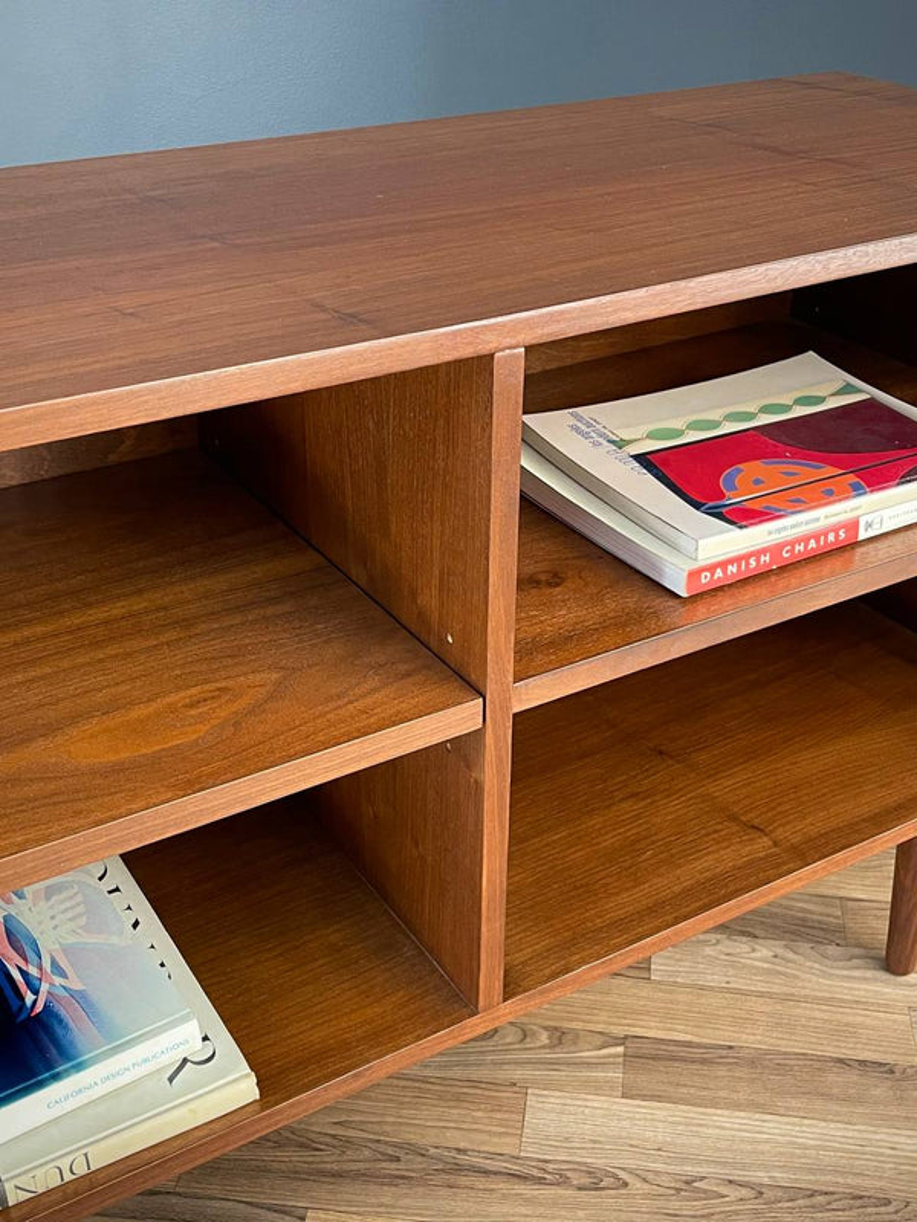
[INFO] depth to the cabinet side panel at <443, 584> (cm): 136.1
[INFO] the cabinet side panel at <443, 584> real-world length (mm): 410
